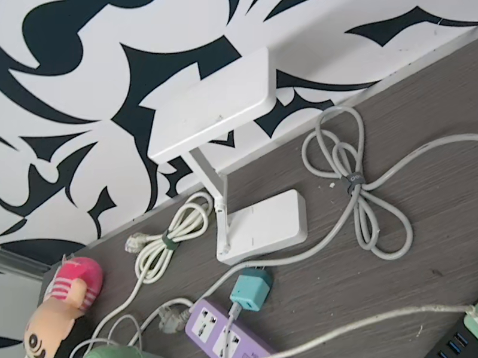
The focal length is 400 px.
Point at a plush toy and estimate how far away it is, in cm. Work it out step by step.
Position in the image: (58, 327)
Endpoints: (42, 301), (92, 329)
Apparent span = √((92 - 42)² + (329 - 301)²) = 57 px
Real span ≈ 9.3 cm
Distance = focal length · real span / apparent span = 400 · 9.3 / 57 = 65.3 cm
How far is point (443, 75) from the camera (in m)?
0.525
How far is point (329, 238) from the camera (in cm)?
51.1
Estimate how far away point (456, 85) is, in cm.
50.8
